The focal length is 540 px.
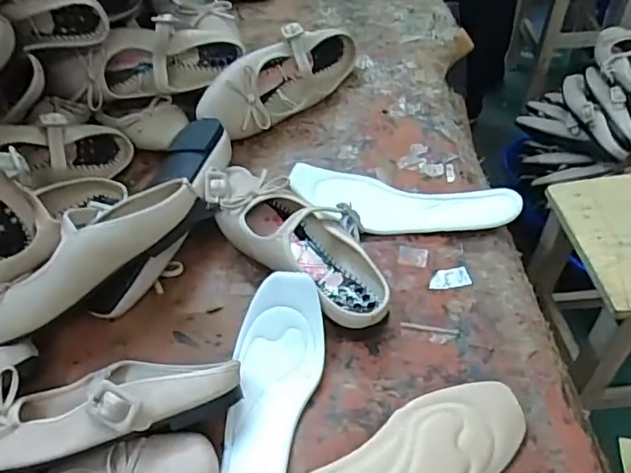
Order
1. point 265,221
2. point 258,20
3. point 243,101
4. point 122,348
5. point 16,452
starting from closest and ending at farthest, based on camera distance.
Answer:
point 16,452 → point 122,348 → point 265,221 → point 243,101 → point 258,20

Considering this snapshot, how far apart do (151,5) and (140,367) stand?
0.50 meters

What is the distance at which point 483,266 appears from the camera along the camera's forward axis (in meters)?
0.52

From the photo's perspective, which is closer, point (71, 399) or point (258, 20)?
point (71, 399)

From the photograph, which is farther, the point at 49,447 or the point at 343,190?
the point at 343,190

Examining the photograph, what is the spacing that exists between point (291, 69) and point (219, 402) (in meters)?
0.45

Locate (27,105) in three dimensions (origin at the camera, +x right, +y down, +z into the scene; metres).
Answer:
(-0.324, -0.147, 0.603)

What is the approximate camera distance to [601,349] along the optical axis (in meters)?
0.80

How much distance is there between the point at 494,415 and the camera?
414 mm

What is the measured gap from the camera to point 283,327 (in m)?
0.46

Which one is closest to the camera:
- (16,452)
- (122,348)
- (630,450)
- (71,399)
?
(16,452)

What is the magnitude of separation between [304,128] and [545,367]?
392 millimetres

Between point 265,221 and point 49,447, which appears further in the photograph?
point 265,221

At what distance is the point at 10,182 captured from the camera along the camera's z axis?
46.5 cm

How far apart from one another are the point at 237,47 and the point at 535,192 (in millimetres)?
806

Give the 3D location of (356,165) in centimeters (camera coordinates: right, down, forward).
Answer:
(4.7, -8.2, 62.9)

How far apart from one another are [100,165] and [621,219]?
2.403 ft

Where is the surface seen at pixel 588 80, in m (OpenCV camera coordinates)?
(0.539, -0.308, 1.092)

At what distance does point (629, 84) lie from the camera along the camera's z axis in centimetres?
103.7

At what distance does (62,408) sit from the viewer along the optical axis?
0.44 m

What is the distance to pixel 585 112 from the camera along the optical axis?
1062 millimetres

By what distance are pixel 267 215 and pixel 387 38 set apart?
14.31 inches

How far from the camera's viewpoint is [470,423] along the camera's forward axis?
41.0 centimetres
